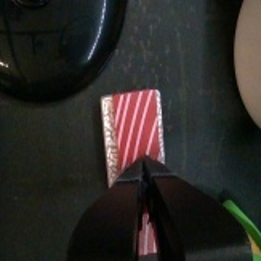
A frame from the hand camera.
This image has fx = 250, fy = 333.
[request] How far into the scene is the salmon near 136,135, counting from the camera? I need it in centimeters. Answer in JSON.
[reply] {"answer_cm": 14.8}
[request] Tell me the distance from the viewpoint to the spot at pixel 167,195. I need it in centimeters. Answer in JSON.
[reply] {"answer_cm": 9.7}
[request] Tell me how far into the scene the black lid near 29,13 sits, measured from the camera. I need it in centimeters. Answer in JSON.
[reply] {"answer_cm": 13.9}
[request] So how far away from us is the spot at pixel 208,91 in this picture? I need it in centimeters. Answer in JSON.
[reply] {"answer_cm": 17.1}
